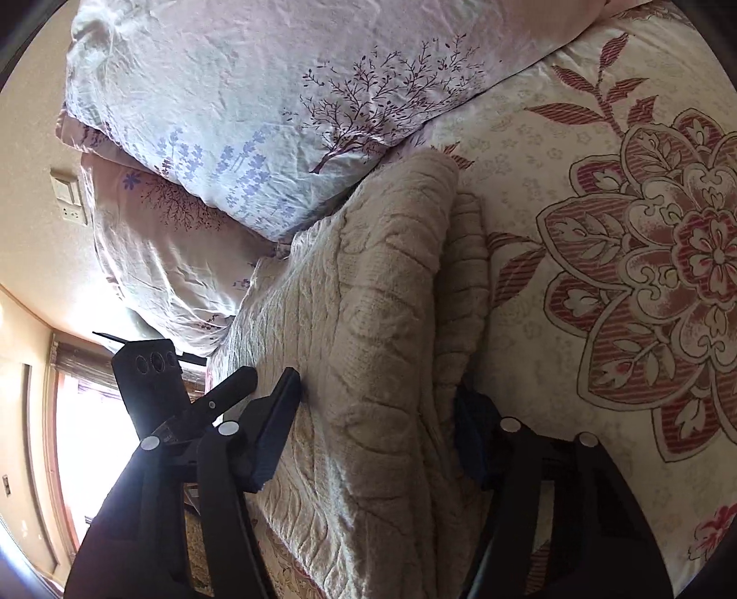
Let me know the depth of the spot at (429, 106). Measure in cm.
14.2 cm
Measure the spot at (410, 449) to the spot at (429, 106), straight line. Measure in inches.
7.0 in
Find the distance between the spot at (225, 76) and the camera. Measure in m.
0.103 m
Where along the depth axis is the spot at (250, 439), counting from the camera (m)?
0.073 m
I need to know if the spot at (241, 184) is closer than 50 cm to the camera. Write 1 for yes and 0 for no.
1
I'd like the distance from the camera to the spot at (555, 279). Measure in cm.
8.9 cm
